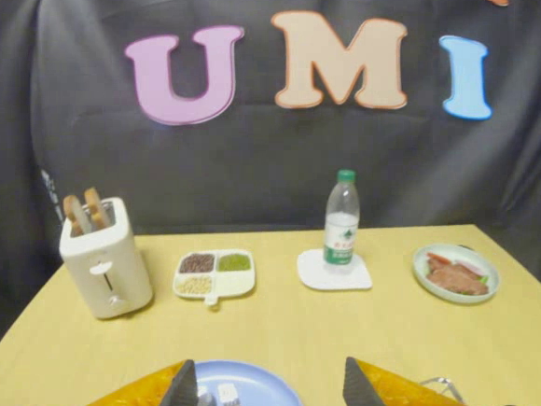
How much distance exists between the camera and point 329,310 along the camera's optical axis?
1.572 feet

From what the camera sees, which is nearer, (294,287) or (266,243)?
(294,287)

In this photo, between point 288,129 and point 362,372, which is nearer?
point 362,372

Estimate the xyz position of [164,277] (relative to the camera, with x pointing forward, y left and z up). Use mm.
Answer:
(592, 222, -173)

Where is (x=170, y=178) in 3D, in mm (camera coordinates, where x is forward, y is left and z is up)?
(800, 271, 81)

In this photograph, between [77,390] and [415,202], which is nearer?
[77,390]

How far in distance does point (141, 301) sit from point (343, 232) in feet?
1.28

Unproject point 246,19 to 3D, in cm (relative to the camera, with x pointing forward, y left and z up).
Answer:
(65.1, 6.2, 55.1)

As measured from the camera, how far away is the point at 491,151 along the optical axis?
75.6cm

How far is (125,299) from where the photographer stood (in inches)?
17.84

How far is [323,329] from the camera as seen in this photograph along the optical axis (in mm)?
432

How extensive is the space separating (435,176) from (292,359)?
70.6cm

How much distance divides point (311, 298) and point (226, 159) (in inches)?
18.20

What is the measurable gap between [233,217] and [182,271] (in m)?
0.29

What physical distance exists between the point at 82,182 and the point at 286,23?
29.79 inches

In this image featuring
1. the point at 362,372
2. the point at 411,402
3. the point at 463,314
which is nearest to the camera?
the point at 411,402

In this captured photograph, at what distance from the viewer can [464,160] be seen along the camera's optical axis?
30.44 inches

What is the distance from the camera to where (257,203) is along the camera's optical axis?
82.8 centimetres

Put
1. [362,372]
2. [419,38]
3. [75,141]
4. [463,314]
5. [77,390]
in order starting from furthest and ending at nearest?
1. [75,141]
2. [419,38]
3. [463,314]
4. [77,390]
5. [362,372]

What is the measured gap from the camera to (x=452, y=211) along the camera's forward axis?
2.701 ft

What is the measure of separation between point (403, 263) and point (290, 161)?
403 mm

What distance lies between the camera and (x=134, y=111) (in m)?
0.73

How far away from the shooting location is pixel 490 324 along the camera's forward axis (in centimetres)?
39.5
